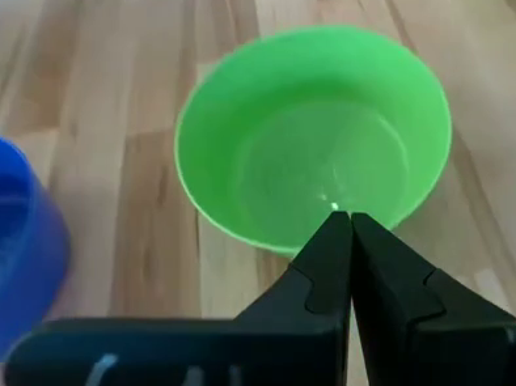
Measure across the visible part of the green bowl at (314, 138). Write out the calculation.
Physical size ≈ 11.4 cm
Edge pixels: (178, 175), (446, 99)
Size in pixels = √((446 - 178)² + (175 - 99)²) = 279 px
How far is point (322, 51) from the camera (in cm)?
21.0
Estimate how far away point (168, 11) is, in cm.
30.0
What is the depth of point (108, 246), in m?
0.207
